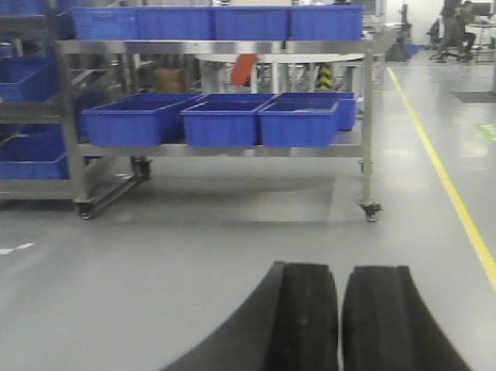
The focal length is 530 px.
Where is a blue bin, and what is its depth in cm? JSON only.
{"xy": [313, 21], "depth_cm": 244.4}
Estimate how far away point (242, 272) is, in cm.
211.7
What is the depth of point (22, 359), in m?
1.60
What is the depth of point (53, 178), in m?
2.66
